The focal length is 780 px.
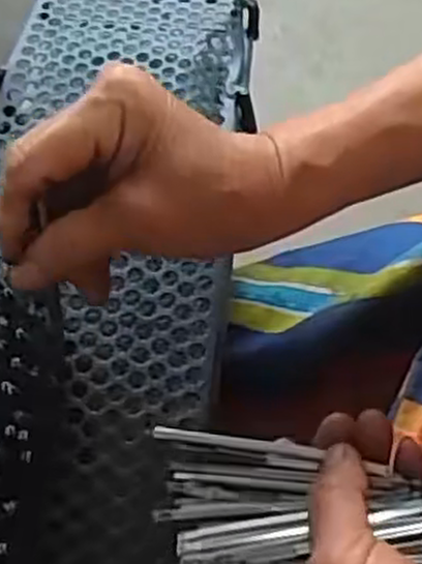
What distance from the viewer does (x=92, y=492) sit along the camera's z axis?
1.493 ft

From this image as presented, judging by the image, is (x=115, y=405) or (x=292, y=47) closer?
(x=115, y=405)

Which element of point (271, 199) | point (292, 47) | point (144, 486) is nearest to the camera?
point (271, 199)

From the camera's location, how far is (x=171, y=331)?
48.2cm

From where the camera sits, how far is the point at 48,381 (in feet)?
1.56

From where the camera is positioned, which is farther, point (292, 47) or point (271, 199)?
point (292, 47)

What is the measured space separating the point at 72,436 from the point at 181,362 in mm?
74

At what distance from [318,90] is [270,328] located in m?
0.76

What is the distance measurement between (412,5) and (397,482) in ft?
3.45

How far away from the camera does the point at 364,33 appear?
120.1 cm

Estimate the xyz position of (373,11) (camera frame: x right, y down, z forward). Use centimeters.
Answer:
(26.3, -43.5, 121.5)

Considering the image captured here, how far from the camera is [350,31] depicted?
1.20 m

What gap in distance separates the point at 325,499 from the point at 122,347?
0.20 meters

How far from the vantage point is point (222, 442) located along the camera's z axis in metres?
0.36

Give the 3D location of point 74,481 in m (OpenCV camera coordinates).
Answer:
(-0.075, 0.108, 0.457)

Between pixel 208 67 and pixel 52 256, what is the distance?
206 millimetres

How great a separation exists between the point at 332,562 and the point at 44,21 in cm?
35.5

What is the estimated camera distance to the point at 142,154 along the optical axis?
0.29 m

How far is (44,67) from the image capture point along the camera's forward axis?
46.1 cm

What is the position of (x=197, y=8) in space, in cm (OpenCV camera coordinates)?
(-0.9, -17.6, 48.6)

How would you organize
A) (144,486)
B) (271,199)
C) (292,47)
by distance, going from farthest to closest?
(292,47)
(144,486)
(271,199)

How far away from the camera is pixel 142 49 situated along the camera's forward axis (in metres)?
0.47
